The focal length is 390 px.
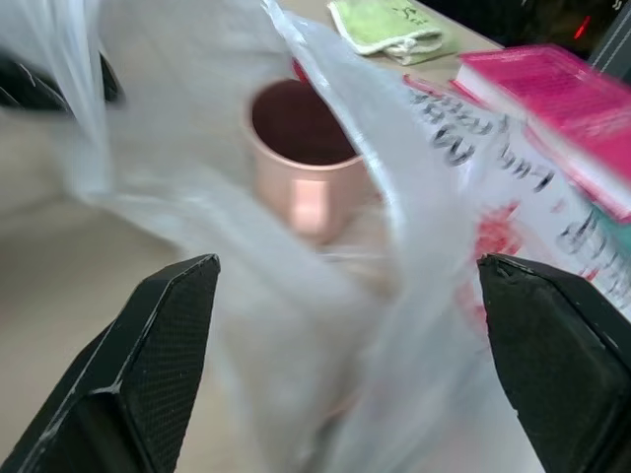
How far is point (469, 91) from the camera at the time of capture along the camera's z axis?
0.398 m

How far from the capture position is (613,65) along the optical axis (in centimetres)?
62.2

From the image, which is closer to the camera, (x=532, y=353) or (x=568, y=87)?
(x=532, y=353)

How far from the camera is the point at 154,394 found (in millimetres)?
64

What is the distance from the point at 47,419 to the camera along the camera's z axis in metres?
0.054

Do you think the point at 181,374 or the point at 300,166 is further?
the point at 300,166

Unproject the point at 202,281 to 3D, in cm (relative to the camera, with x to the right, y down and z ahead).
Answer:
(-2.6, 1.0, 9.1)

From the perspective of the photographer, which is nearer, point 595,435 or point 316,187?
point 595,435

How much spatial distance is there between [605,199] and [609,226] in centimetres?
2.1

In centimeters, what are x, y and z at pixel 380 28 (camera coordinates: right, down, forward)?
(8.5, -25.9, 47.4)

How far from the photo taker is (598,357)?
6.0cm

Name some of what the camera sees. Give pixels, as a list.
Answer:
- copper-pink cup (302, 148)

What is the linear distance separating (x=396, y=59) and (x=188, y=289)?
469mm

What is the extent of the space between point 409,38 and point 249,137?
345mm

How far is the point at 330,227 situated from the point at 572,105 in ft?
0.967

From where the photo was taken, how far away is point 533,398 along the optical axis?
2.97 inches

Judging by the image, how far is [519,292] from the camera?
0.082m

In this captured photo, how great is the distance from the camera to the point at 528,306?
0.078 metres
